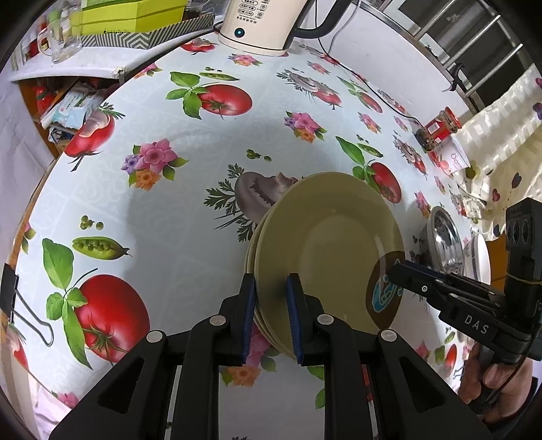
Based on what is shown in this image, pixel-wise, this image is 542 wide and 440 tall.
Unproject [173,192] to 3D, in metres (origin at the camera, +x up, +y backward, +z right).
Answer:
(0.029, -0.157, -0.078)

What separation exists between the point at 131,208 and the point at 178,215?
4.1 cm

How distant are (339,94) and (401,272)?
0.334m

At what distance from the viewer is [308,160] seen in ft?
0.716

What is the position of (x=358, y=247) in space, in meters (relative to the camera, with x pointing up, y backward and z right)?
(-0.017, -0.167, 0.076)

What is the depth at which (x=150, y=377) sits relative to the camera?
0.143 ft

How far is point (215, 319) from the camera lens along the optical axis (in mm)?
76

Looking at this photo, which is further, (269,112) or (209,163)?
(269,112)

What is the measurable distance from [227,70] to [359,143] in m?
0.223

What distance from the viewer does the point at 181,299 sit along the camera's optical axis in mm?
134

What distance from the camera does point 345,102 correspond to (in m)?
0.313

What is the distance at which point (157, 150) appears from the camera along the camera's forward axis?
0.162 m

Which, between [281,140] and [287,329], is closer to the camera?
[287,329]

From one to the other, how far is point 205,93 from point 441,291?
310 mm

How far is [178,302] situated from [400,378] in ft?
0.456

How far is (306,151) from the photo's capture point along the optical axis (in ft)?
0.729

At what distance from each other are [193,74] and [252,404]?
1.207ft

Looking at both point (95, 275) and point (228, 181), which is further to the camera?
point (228, 181)

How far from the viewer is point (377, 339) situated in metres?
0.064

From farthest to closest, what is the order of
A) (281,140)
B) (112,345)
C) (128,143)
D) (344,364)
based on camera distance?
(281,140) → (128,143) → (112,345) → (344,364)

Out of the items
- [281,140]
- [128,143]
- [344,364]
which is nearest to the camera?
[344,364]

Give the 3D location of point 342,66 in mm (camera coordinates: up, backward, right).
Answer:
(430, -407, 196)

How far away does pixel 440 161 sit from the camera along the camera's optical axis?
0.415 m
